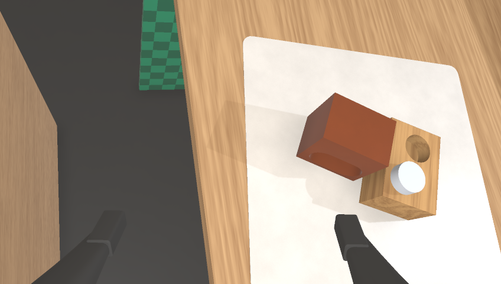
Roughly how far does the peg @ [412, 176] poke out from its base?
1.4 centimeters.
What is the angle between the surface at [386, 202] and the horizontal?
90 deg.
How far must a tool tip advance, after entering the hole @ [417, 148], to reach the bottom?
2.1 centimeters.
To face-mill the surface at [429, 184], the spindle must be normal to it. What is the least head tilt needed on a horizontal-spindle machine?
90 deg.
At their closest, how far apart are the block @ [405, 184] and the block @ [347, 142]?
0.9 centimeters.
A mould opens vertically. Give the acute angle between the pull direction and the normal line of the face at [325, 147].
90 deg.
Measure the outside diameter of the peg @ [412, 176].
3.6 centimeters.
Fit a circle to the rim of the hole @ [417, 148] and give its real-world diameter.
3.6 centimeters.
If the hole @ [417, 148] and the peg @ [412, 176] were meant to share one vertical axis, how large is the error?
4.9 centimeters.
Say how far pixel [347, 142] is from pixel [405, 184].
8.5 centimeters.
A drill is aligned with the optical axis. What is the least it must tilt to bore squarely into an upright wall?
65 deg.
